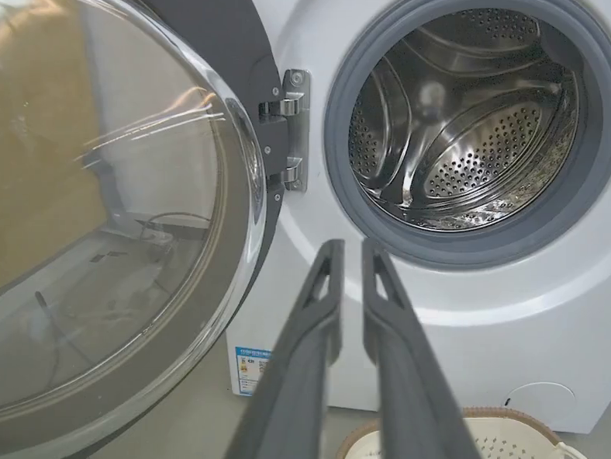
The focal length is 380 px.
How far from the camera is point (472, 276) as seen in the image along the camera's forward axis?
1.578 feet

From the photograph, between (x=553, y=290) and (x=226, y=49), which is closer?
(x=226, y=49)

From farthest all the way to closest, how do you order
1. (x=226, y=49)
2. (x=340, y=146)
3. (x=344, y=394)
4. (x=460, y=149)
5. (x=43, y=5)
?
(x=460, y=149)
(x=344, y=394)
(x=340, y=146)
(x=226, y=49)
(x=43, y=5)

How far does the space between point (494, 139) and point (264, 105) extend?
56.0 cm

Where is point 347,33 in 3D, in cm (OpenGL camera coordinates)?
(4.3, 20.3, -38.7)

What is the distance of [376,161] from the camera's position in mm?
813

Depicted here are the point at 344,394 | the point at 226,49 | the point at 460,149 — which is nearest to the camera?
the point at 226,49

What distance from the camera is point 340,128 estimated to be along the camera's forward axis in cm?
43.1

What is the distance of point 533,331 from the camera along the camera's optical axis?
18.88 inches

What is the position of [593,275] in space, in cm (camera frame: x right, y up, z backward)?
(36.7, -5.9, -43.5)

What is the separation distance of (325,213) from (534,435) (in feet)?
1.300

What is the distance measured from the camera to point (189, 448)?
1.987 feet

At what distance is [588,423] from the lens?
0.543 metres

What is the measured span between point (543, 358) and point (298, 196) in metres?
0.416

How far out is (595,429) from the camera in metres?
0.586

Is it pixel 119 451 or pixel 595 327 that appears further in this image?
pixel 119 451

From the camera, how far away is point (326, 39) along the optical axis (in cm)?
39.5

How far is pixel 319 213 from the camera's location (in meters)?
0.484

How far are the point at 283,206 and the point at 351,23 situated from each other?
0.222 meters

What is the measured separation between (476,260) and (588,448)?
41.9 cm

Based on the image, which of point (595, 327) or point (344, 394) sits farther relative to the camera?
point (344, 394)

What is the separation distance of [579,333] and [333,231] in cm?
36.6

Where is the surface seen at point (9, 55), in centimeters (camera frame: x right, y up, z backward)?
(-14.9, 8.8, -20.5)
